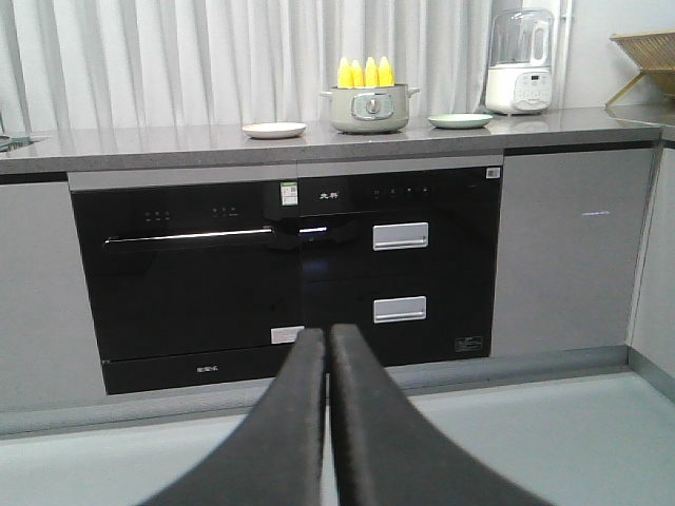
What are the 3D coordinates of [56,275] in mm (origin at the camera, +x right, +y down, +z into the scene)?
(-719, 117, 1413)

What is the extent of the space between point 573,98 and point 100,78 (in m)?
1.812

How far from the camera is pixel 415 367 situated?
5.505ft

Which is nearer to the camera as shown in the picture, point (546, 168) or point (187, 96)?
point (546, 168)

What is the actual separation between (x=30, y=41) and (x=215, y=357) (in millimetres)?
1265

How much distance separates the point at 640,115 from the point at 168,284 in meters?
1.613

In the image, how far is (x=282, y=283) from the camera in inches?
59.72

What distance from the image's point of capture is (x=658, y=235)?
1.559 meters

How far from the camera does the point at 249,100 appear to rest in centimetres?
196.1

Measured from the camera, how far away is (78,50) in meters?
1.837

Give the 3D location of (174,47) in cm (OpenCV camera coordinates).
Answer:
(-53.7, -66.0, 187.7)

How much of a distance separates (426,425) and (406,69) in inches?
80.88

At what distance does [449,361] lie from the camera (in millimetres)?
1685

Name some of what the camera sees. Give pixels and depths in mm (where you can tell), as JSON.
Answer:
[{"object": "grey counter", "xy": [159, 142]}, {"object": "white plate", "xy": [275, 131], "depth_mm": 1498}, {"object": "pale green pot", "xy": [366, 111], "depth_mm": 1497}, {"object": "green plate", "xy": [461, 120], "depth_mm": 1575}]

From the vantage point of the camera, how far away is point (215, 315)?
4.977ft

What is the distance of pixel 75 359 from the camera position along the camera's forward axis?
149.9cm

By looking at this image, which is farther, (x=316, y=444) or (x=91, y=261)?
(x=91, y=261)

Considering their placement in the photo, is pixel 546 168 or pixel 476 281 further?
pixel 476 281
